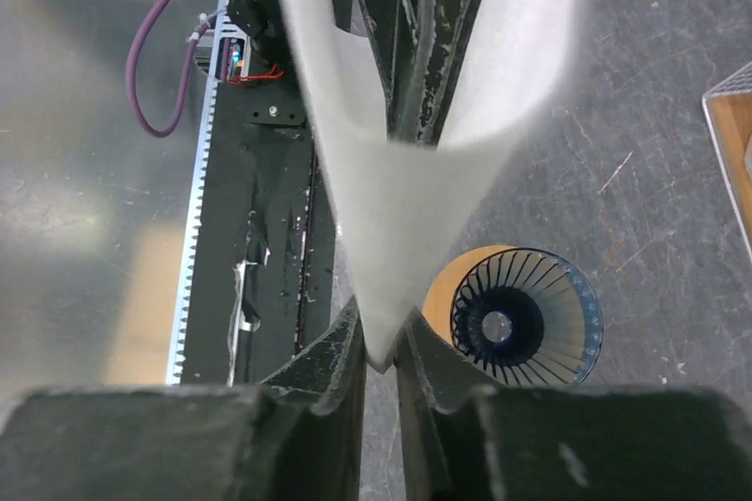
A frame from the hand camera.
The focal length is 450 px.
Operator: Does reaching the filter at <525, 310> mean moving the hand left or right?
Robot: right
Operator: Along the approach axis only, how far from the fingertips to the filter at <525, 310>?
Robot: 9.7 cm
